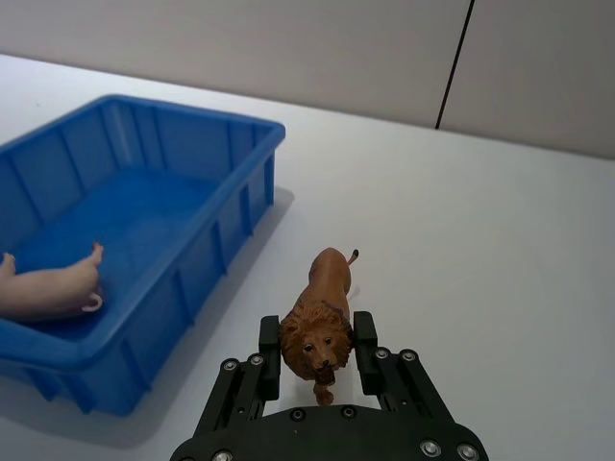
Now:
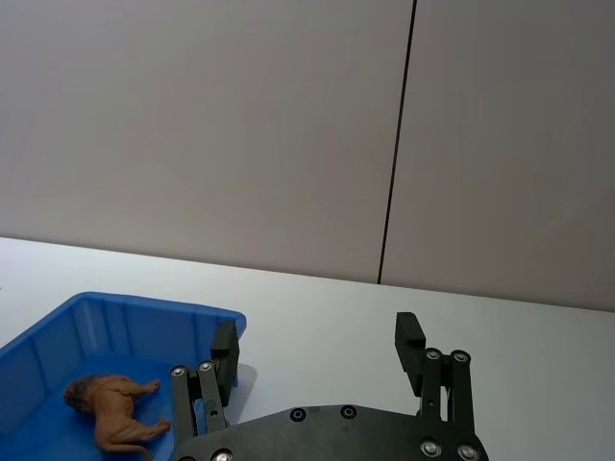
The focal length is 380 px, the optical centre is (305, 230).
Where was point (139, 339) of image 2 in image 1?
[172, 151]
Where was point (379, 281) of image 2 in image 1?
[437, 126]
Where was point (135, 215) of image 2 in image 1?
[169, 36]
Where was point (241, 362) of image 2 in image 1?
[278, 184]
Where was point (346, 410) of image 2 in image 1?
on the gripper
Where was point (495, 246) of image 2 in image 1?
[592, 84]
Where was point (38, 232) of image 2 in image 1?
[72, 57]
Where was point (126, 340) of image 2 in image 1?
[159, 152]
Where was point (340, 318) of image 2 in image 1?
[389, 156]
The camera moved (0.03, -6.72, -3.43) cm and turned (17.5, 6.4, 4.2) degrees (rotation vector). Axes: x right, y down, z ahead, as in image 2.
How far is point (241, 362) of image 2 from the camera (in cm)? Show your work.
Match in image 1: (278, 184)
Lens distortion: small
Corrected for the turn = (278, 184) rotated by (-17.5, -6.4, -4.2) degrees = (235, 305)
Shift in y = 305 - 362 = -57 px
Pixels from centre = 305 - 230 = 75 px
Depth = (focal length * move down - pixels from centre * move ahead) / shift = (380 * (-6.72) - 75 * (-3.43)) / (-57) = (-2553.6 - (-257.25)) / (-57) = -2296.35 / (-57) = 40.3 cm
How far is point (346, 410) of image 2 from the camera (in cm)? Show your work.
Match in image 1: it moves with the camera, so can't triangulate
Depth ~ 11.7 cm
